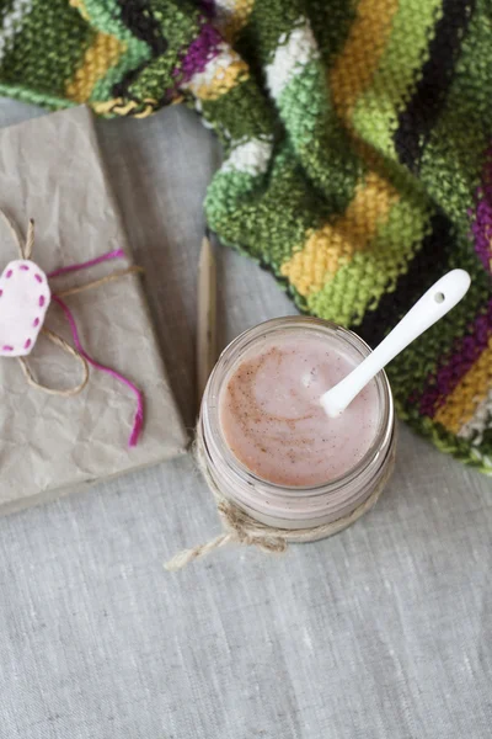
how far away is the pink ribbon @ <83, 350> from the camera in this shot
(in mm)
About 549 mm.
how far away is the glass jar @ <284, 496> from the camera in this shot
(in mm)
About 472 mm.
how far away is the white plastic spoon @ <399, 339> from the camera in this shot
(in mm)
About 448 mm.
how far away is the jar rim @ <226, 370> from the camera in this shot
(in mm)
About 489 mm.
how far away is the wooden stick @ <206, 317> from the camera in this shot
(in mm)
About 569 mm.
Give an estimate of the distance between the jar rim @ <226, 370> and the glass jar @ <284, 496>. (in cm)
About 5.4 cm.
